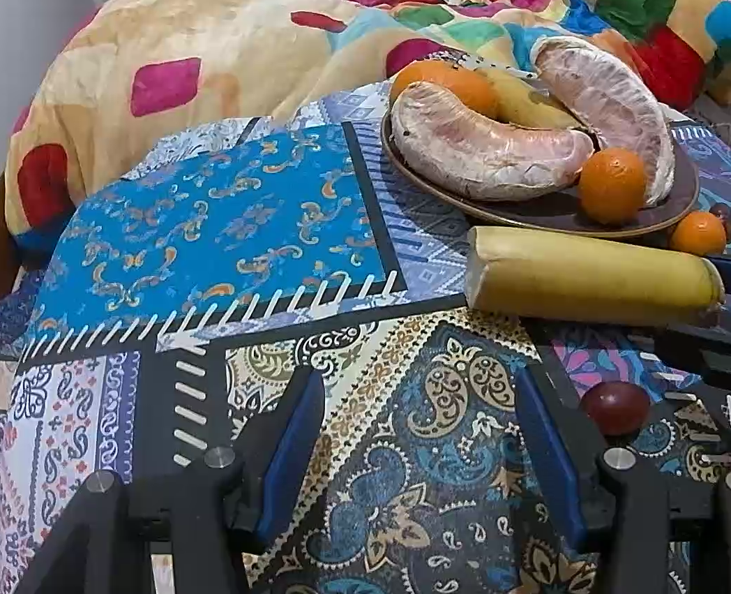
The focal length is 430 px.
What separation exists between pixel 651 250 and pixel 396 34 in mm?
387

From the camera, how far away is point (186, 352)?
16.6 centimetres

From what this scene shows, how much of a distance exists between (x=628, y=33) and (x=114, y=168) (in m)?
0.81

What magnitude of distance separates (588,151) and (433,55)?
27.6 cm

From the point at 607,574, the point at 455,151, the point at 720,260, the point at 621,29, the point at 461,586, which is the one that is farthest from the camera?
the point at 621,29

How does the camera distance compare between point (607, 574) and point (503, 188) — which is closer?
point (607, 574)

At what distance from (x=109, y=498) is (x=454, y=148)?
191mm

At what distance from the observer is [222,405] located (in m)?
0.15

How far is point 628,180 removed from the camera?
160 mm

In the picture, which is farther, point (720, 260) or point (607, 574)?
point (720, 260)

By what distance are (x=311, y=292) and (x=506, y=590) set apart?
0.446 feet

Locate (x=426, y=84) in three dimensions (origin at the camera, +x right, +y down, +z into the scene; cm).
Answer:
(2.9, -10.8, 19.7)

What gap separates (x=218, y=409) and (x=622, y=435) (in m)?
0.14

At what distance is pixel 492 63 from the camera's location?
1.368 feet

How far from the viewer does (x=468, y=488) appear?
124 millimetres

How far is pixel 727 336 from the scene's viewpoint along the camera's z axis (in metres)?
0.11

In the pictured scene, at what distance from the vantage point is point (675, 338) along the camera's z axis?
12.3 centimetres

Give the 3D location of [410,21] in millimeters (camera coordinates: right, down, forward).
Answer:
(58, -418, 556)

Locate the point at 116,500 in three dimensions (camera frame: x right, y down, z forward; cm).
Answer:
(-4.9, 3.9, 6.6)

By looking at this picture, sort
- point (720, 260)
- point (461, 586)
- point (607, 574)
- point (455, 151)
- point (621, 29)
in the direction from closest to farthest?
point (607, 574), point (461, 586), point (720, 260), point (455, 151), point (621, 29)

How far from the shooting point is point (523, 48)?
489mm

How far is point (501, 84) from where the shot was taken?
23.2cm

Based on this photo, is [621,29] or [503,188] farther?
[621,29]
